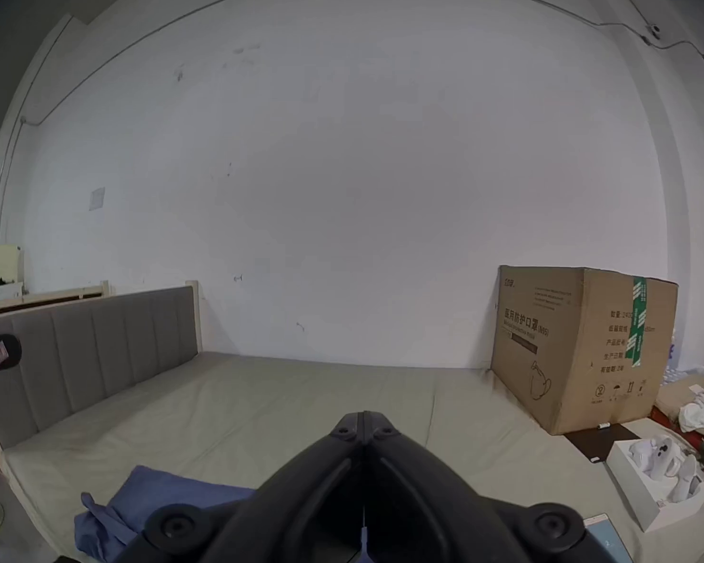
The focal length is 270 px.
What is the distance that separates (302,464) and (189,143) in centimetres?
178.4

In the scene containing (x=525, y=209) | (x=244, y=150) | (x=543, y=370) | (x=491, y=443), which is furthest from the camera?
(x=244, y=150)

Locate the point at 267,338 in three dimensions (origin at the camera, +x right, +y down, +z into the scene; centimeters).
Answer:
(-42.0, 27.9, 128.4)

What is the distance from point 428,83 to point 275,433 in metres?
1.64

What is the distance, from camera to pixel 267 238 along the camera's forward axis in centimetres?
126.0

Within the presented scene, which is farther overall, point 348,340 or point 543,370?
point 348,340

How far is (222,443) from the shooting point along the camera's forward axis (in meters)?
0.56

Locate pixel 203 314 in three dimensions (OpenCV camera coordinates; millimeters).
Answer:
(-809, 168, 1320)

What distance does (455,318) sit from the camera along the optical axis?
117.8cm

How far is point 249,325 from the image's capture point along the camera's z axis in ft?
4.24

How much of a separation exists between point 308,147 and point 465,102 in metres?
0.83

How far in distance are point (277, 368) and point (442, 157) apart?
1226mm

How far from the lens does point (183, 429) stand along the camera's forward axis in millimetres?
582

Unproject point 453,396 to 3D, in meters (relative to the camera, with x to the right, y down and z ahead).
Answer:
(0.368, 0.412, 0.872)

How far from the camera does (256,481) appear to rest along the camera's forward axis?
0.44 meters

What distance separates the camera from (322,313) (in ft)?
4.09

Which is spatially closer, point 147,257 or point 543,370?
point 543,370

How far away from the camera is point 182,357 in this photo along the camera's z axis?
1.13m

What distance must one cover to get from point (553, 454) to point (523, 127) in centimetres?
143.8

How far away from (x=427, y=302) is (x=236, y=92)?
1.58 meters

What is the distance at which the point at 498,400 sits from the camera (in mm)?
817

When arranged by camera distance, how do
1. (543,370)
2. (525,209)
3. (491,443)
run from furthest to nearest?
(525,209) > (543,370) > (491,443)

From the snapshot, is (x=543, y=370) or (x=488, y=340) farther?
(x=488, y=340)
